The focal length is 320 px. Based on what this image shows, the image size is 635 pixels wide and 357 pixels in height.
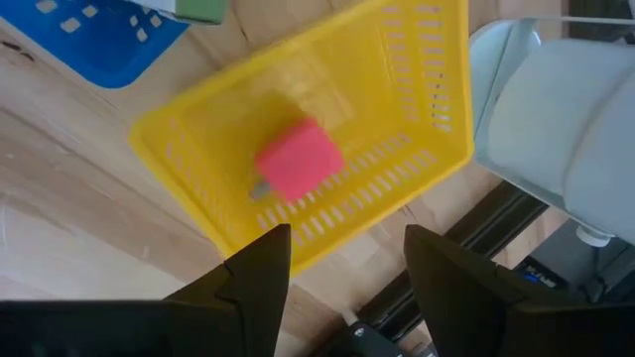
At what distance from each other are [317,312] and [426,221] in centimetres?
13.7

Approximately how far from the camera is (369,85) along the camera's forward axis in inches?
8.08

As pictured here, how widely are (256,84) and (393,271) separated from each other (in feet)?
0.785

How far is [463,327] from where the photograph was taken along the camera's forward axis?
7.2 centimetres

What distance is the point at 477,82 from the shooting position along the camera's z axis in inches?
9.24

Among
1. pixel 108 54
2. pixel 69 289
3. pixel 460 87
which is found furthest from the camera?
pixel 69 289

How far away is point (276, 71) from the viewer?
176mm

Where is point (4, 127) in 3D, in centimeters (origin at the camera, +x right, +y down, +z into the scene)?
(-13.8, -2.3, 14.0)

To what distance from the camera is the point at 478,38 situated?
0.219 meters

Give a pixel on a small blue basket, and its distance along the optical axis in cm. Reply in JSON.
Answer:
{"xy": [99, 40], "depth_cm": 9.2}

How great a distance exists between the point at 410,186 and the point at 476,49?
12.0cm

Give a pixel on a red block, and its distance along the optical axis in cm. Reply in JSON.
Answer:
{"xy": [297, 163], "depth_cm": 16.7}

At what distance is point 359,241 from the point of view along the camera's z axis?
282 millimetres

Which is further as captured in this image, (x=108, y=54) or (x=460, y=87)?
(x=460, y=87)

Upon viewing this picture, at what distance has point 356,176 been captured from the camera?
0.204m

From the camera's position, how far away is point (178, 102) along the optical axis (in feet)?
0.361

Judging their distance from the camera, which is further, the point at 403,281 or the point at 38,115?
the point at 403,281

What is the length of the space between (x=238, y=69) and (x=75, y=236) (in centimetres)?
14.0

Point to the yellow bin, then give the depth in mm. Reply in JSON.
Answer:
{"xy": [365, 99], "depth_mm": 210}

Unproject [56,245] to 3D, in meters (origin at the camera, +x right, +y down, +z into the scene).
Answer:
(-0.143, 0.035, 0.173)
